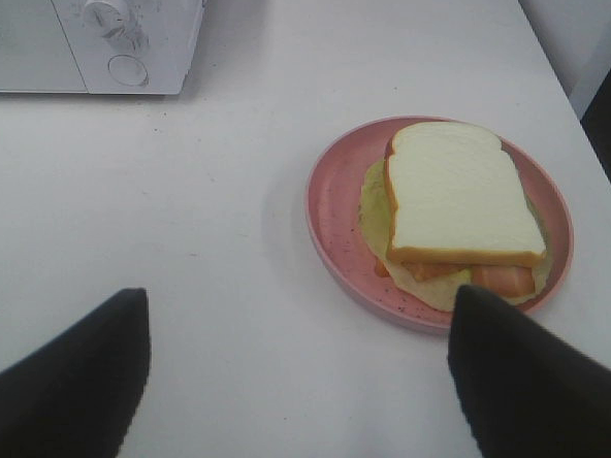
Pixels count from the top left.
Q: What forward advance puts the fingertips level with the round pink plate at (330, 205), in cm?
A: 29.6 cm in the pointing direction.
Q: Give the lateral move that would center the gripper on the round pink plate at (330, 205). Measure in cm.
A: I'd say 3.2 cm to the right.
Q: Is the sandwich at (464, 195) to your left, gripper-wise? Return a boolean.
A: False
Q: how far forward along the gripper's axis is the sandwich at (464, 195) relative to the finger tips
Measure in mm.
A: 254 mm along the approach axis.
